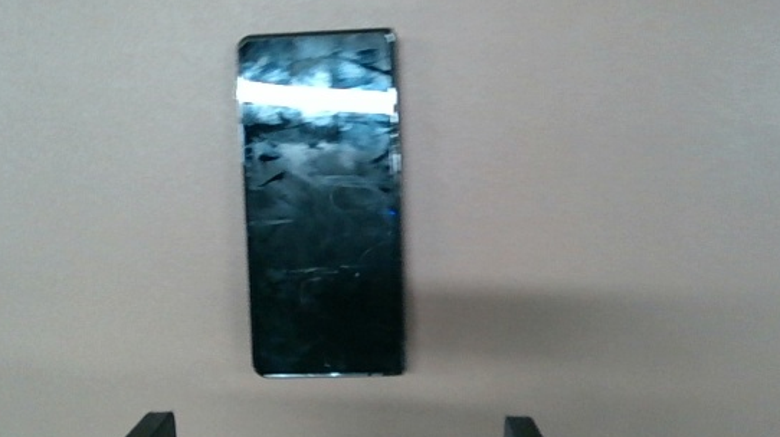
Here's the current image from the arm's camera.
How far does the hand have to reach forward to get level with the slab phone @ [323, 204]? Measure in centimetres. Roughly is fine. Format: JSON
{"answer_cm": 10}
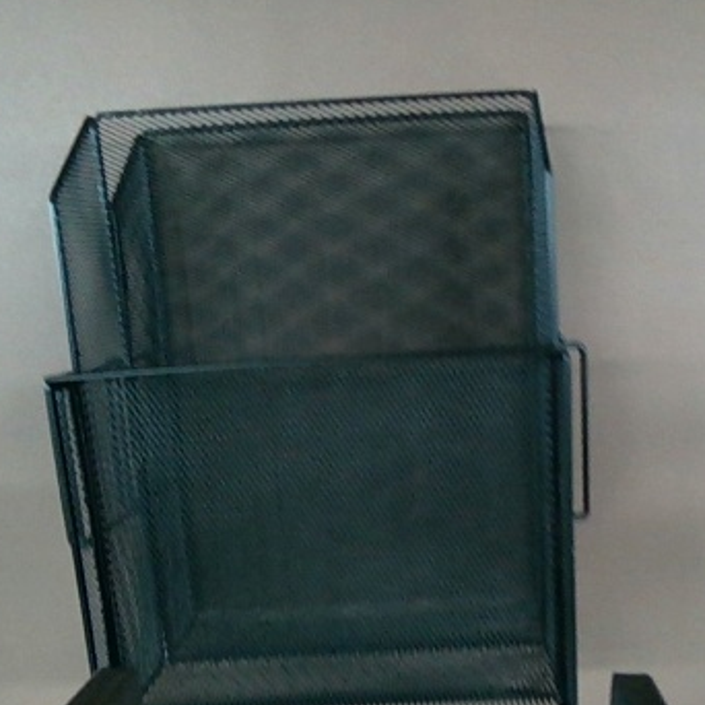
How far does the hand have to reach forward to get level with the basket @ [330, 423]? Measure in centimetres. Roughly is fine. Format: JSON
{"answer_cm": 36}
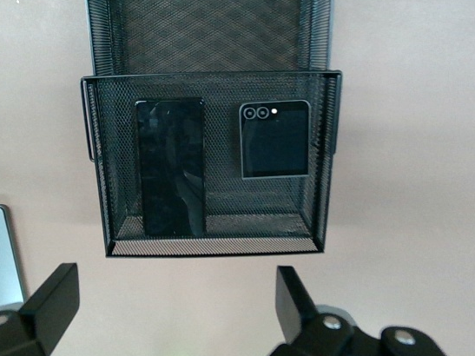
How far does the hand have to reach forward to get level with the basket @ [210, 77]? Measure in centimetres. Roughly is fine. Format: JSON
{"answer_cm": 19}
